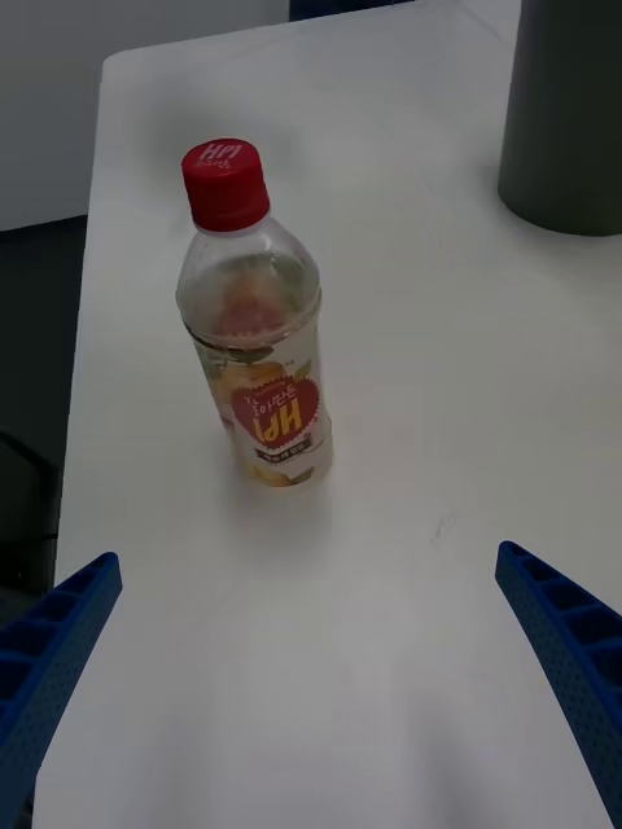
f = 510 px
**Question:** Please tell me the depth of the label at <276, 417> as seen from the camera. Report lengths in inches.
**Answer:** roughly 10.6 inches

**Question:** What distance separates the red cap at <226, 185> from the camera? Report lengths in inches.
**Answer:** roughly 7.2 inches

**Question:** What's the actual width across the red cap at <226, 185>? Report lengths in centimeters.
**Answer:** roughly 2.9 centimeters

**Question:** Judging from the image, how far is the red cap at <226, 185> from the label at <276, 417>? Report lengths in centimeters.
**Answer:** roughly 12.1 centimeters

